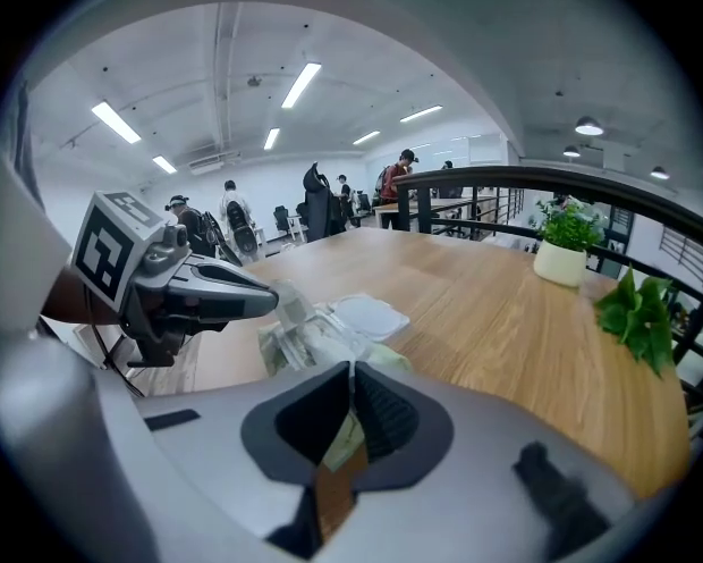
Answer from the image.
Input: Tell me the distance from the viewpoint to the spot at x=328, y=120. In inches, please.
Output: ~144.9in
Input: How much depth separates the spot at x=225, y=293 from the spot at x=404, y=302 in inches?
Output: ~6.4in
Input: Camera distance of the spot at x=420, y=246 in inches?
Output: ~20.9in
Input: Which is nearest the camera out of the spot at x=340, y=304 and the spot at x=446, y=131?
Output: the spot at x=340, y=304
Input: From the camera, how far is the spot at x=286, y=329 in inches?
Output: ~6.8in
